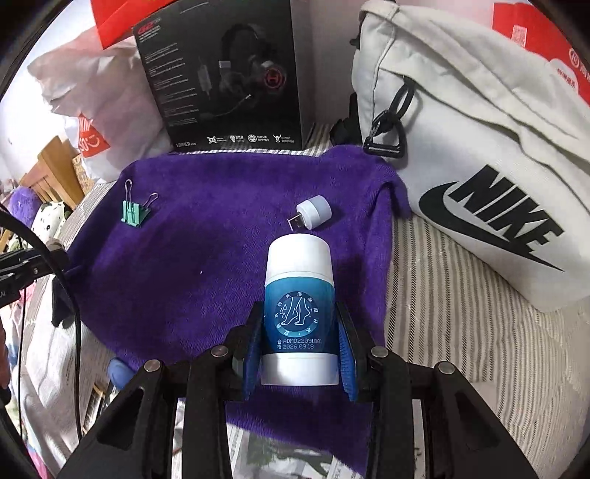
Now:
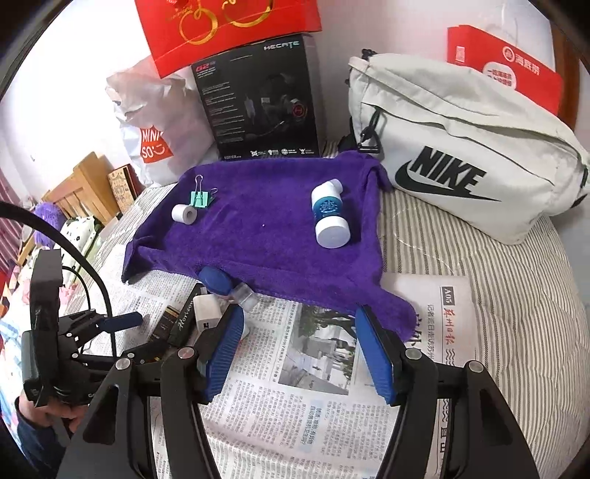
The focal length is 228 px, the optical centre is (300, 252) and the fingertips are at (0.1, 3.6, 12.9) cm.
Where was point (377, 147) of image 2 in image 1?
[399, 148]
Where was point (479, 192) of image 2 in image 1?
[544, 255]
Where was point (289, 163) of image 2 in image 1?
[251, 161]
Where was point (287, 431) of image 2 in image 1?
out of view
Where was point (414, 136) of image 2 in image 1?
[470, 144]
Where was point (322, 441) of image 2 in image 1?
out of view
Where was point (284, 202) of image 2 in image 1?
[240, 222]
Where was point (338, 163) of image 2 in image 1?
[326, 164]
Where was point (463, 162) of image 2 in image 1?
[539, 207]
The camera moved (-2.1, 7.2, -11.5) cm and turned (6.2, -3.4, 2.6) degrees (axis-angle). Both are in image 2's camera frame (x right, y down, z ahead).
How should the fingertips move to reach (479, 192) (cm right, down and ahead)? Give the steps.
Same point in image 1: (544, 255)
Lens distortion: too large to triangulate
Depth: about 19.6 cm
Right of the camera: about 20.7 cm
Down from the camera: about -6.9 cm
Offset = (right, down, depth) - fingertips = (20.7, -6.9, 19.6) - (0.1, 3.6, 12.9) = (20.6, -10.5, 6.7) cm
Between the fingers? no
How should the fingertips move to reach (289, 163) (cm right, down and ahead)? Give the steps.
Same point in image 1: (251, 161)
Lens distortion: small
Without the rotation = (251, 161) rotated by (-6.2, 3.4, -2.6) degrees = (263, 191)
Shift in y = 191 - 163 = 28 px
Pixels from centre = 191 - 252 = -61 px
Depth = (focal length * move down - pixels from centre * move ahead) / shift = (228 * 7.2 - (-61) * (-11.5)) / 28 = (1641.6 - 701.5) / 28 = 940.1 / 28 = 33.6 cm
Right of the camera: about -1.7 cm
Down from the camera: about -13.8 cm
Offset = (right, down, depth) - fingertips = (-1.7, -13.8, 33.6) - (0.1, 3.6, 12.9) = (-1.8, -17.4, 20.7) cm
Between the fingers? no
